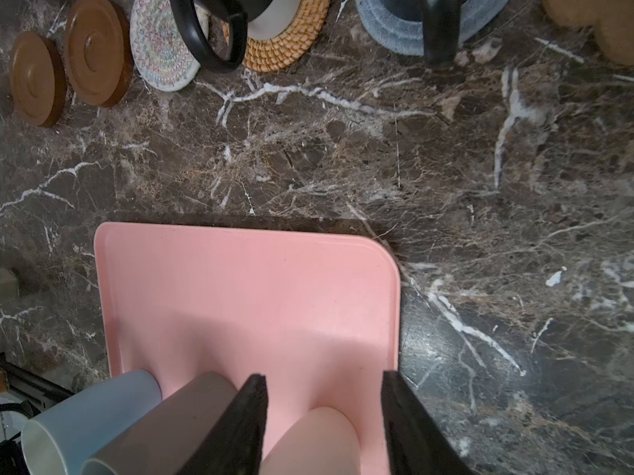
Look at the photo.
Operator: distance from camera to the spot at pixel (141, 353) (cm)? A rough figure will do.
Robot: 36 cm
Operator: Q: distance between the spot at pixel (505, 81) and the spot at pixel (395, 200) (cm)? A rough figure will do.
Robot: 10 cm
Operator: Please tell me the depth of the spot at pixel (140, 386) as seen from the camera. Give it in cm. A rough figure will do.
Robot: 34 cm
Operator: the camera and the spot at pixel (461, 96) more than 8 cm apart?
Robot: yes
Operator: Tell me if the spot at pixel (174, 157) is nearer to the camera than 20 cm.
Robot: no
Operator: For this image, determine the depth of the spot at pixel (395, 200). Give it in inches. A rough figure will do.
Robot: 8 in
